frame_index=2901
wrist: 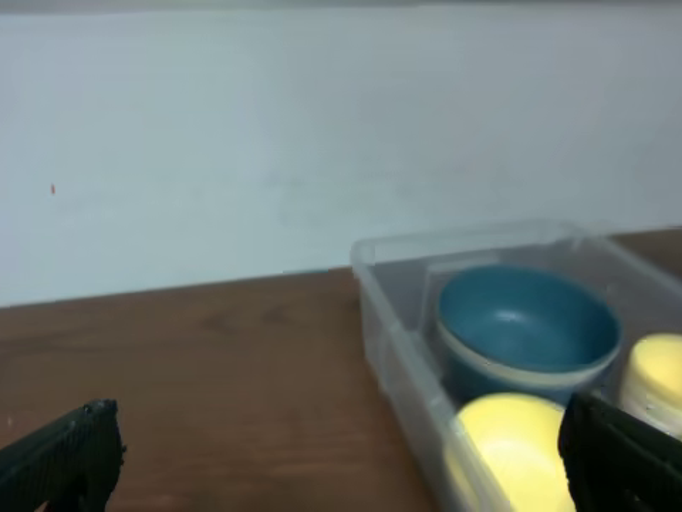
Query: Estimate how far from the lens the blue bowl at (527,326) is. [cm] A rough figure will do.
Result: 51 cm
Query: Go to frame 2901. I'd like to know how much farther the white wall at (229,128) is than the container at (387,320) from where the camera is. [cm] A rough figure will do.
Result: 21 cm
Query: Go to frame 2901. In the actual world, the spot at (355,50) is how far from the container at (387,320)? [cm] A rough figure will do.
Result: 37 cm
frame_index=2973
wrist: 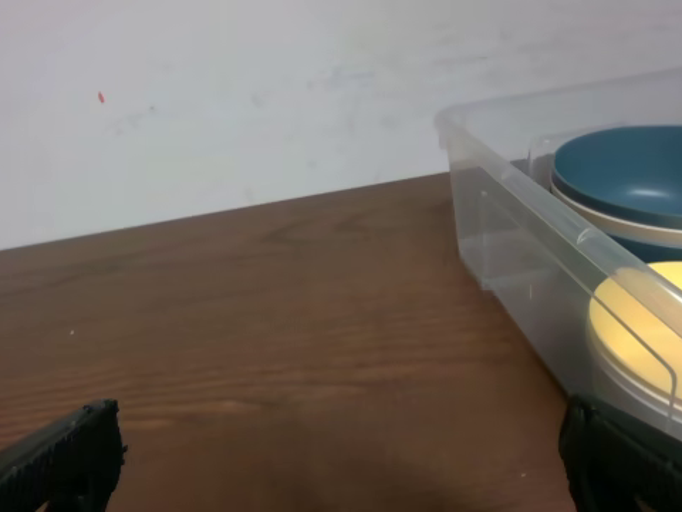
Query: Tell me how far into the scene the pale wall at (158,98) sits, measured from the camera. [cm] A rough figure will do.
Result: 53 cm
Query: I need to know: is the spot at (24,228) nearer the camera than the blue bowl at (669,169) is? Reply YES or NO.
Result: NO
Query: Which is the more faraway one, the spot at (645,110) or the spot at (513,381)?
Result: the spot at (645,110)
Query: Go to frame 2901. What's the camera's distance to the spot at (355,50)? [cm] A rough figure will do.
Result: 57 cm
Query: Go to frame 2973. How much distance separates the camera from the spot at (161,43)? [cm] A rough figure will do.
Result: 50 cm
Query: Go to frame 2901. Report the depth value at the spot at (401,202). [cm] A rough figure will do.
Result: 69 cm
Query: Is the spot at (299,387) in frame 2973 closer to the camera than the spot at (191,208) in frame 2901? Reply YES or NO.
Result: YES
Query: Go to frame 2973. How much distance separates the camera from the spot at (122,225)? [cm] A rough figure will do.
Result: 61 cm
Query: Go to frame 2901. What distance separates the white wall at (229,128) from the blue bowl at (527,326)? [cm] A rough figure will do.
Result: 43 cm
